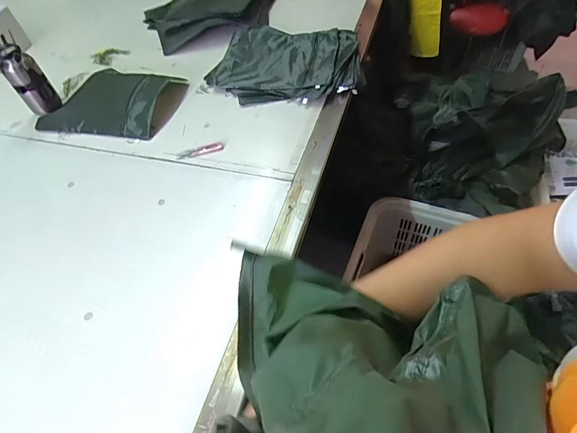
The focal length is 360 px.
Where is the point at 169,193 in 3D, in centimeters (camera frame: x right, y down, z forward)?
(-23.5, -4.5, 71.9)

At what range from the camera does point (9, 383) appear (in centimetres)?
54.1

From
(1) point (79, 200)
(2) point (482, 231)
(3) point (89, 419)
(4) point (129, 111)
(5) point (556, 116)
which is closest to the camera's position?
(2) point (482, 231)

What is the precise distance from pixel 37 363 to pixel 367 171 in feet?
3.464

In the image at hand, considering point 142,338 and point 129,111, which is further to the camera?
point 129,111

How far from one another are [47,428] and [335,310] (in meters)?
0.519

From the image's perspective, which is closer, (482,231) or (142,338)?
(482,231)

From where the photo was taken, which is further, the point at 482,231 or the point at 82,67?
the point at 82,67

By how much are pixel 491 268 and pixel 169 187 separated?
1.931ft

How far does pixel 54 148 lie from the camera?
848mm

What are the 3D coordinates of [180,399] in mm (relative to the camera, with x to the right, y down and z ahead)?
(-179, 304, 601)

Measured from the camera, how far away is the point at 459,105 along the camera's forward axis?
1.325 metres

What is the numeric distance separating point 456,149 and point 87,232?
1.092 meters

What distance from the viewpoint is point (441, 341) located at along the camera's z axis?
0.262 m

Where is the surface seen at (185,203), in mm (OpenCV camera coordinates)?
(-199, -25, 697)

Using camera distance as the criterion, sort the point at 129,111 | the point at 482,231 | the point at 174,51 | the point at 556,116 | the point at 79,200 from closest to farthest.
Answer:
1. the point at 482,231
2. the point at 79,200
3. the point at 129,111
4. the point at 174,51
5. the point at 556,116

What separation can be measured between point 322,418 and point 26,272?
691mm

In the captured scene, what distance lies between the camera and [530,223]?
32.0 cm

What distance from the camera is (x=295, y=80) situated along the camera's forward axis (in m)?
0.912

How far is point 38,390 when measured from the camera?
0.544m

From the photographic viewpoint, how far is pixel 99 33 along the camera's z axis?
158.8cm

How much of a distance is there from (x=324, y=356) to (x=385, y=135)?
3.724 feet

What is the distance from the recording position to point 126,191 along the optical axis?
0.735 metres
